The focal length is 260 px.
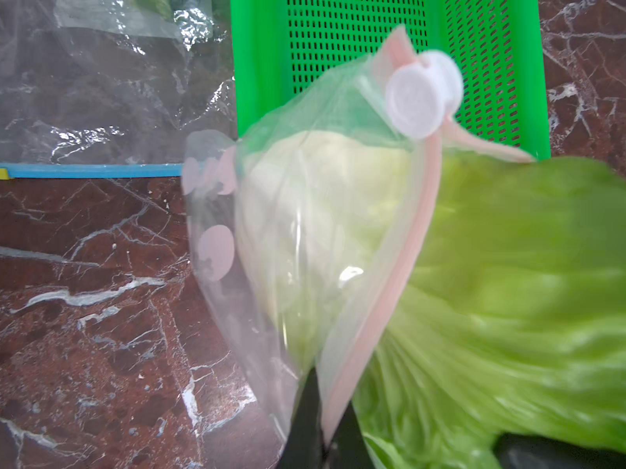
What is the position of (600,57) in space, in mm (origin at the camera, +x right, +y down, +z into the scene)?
(421, -243, 359)

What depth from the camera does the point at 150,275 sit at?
10.60 inches

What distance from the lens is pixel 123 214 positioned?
26.8 centimetres

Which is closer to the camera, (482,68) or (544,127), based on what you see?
(544,127)

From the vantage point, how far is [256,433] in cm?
27.6

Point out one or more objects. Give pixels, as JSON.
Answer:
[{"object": "pink zip strip", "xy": [410, 243]}, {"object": "white slider", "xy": [421, 95]}, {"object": "different clear bag", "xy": [76, 101]}]

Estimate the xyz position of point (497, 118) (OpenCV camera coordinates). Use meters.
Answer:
(0.188, -0.110, 0.255)

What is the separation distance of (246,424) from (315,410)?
0.253 metres

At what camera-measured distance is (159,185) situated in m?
0.273

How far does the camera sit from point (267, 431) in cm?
27.7

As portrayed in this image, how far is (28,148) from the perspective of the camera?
0.257 meters

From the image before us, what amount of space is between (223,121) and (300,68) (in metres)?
0.101

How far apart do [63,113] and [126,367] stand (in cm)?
23.5

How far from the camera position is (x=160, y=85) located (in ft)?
0.901

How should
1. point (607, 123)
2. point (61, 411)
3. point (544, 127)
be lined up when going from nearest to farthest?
point (544, 127), point (61, 411), point (607, 123)

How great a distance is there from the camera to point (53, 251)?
26.0 centimetres

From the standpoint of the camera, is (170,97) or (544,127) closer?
(544,127)

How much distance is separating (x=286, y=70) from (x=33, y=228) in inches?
11.12
